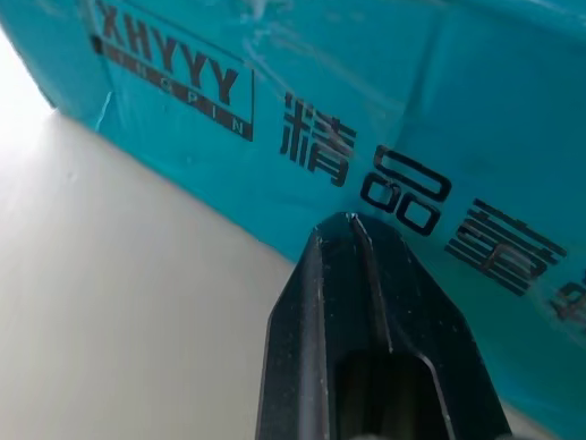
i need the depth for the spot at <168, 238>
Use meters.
Somewhere near 0.135m.
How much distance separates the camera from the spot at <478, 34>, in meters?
It's roughly 0.059m from the lens.
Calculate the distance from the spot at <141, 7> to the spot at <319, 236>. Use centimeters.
approx 6.5cm
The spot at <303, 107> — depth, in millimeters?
About 87mm.
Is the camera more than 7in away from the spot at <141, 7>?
no
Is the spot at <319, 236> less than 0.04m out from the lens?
no
